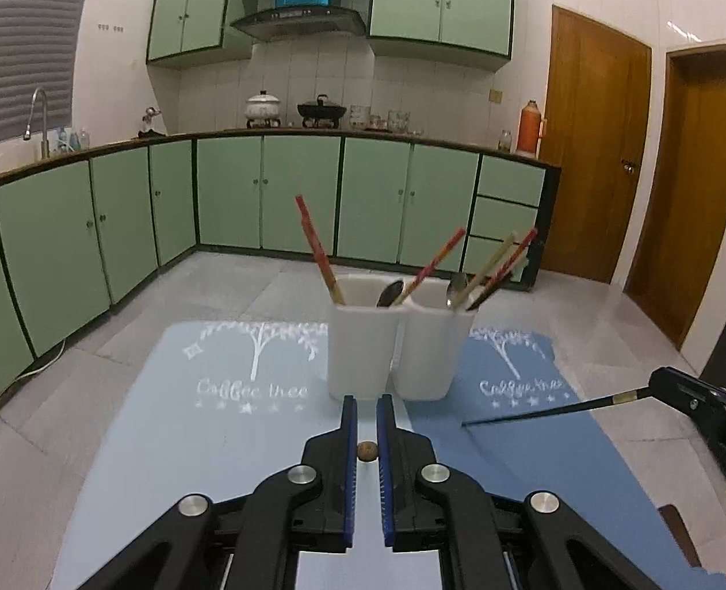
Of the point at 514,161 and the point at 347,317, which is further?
the point at 514,161

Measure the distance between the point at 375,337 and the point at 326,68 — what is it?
2.349m

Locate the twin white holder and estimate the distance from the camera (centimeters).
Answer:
(398, 346), 36.7 centimeters

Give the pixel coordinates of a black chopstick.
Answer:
(545, 410)

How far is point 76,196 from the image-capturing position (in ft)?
3.419

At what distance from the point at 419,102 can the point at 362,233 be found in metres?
1.005

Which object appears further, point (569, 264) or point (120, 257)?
point (569, 264)

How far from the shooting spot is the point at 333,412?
0.363 metres

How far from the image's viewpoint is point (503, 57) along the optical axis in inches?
59.33

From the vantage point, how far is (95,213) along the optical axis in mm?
1169

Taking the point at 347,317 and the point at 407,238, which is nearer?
the point at 347,317

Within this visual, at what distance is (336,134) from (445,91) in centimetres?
88.4

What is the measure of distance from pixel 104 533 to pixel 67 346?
1418 mm

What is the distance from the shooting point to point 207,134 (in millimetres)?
1831

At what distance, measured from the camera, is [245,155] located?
186.1 cm

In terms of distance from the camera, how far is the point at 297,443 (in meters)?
0.319

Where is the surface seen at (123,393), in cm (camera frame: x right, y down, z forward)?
(-82.4, 32.4, 97.4)

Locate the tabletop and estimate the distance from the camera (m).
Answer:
(205, 441), 0.303 m

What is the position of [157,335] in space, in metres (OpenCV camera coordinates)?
(-0.858, 0.159, 1.288)

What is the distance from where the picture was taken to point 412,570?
0.207 metres
